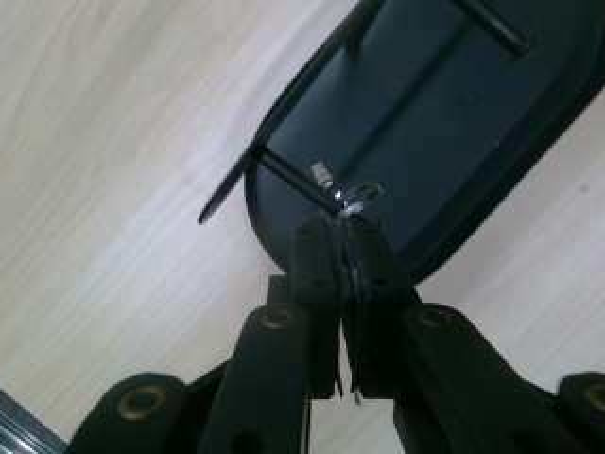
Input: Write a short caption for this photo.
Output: Gripper holding a small shiny metal item
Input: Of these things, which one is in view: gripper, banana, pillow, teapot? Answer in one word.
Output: Gripper
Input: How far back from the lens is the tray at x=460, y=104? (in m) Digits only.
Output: 0.285
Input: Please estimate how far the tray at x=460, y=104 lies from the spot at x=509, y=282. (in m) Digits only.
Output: 0.132
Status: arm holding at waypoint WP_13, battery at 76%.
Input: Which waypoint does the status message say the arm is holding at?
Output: WP_13
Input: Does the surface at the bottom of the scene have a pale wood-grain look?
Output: Yes, it has a pale wood-grain look.
